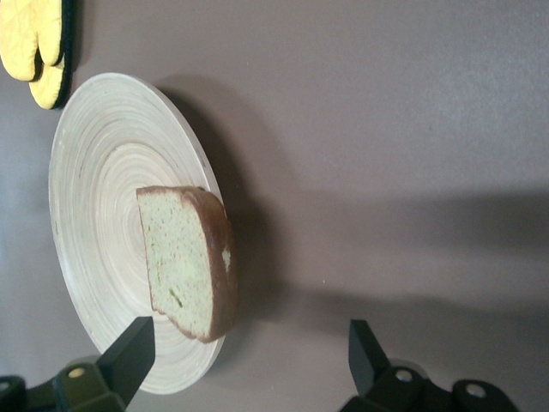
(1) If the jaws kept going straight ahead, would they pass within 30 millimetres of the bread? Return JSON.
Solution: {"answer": false}
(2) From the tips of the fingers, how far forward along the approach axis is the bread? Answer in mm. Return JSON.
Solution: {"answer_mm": 65}
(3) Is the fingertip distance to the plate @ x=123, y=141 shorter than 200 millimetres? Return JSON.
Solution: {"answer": false}
